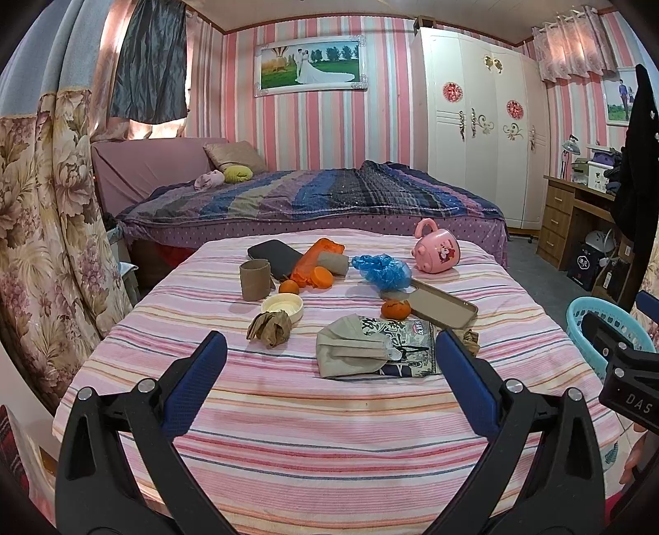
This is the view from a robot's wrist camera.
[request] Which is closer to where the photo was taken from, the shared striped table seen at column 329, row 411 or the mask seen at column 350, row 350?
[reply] That would be the shared striped table.
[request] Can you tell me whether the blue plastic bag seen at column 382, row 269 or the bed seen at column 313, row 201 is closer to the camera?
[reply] Going with the blue plastic bag.
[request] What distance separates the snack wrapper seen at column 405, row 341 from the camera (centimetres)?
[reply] It's about 28.9cm away.
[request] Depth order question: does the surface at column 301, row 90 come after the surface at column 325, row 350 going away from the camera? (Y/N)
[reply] Y
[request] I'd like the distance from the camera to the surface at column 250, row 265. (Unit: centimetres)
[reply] The depth is 40.1cm.
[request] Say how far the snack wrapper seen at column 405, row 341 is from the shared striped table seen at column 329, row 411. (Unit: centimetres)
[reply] Around 12.9cm, point to point.
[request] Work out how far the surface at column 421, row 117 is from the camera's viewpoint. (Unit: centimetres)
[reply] Estimated at 225.9cm.
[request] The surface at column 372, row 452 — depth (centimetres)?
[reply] It's 16.7cm away.
